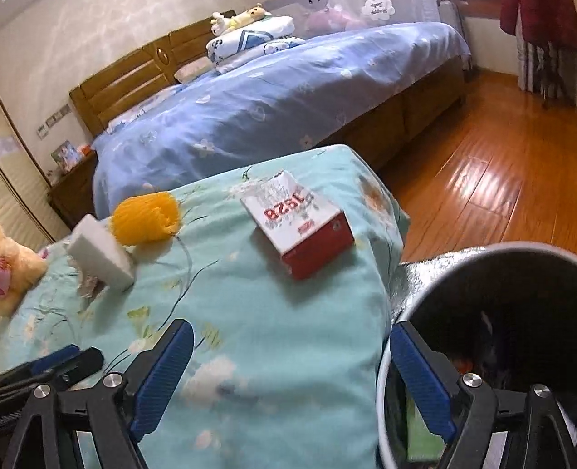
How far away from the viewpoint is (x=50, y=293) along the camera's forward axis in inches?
13.23

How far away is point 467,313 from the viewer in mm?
183

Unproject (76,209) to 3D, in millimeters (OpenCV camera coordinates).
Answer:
(-1595, -209, 1673)

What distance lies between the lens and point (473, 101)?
4.245 feet

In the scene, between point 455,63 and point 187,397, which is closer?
point 187,397

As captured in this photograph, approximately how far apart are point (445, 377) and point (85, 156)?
7.628 ft

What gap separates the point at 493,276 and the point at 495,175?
954 mm

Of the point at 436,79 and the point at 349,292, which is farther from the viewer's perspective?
the point at 436,79

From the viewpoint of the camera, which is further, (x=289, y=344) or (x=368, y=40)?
(x=368, y=40)

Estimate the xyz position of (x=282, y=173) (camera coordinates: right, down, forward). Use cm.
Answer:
(-0.5, -5.0, 22.7)

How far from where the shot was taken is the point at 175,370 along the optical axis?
0.092 metres

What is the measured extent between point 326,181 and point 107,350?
25.3cm

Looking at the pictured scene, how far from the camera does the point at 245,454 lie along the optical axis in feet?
0.366

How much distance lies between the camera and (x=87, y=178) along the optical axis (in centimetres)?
166.9

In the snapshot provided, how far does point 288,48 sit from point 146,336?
1.748 m

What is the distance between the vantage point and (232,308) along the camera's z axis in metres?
0.187

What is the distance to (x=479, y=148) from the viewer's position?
0.972 m

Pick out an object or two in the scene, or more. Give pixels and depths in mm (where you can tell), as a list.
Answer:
- dark trash bin [510,357]: 177 mm
- carton [297,225]: 177 mm
- plush bear [2,257]
